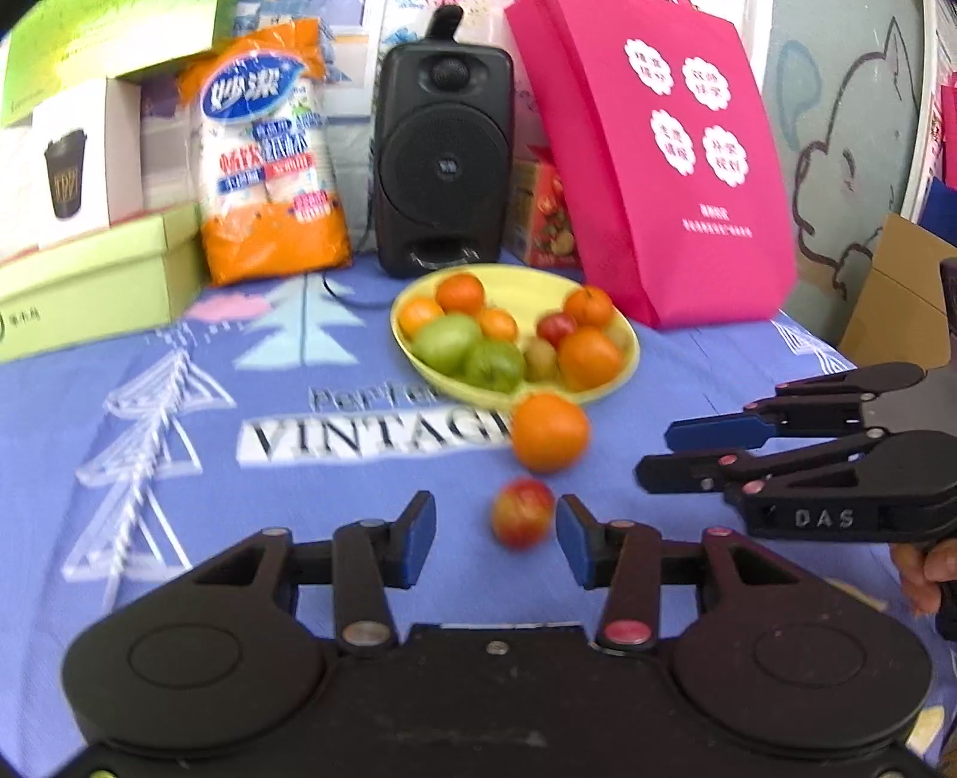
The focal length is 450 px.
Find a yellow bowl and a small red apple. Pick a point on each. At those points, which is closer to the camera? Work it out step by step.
Yellow bowl: pixel (621, 365), depth ~ 28.4 cm
Small red apple: pixel (523, 511), depth ~ 18.6 cm
Compare the depths: 18.6 < 28.4
Closer: small red apple
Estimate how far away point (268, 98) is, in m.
0.306
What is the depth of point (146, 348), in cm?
27.1
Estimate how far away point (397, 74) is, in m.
0.302
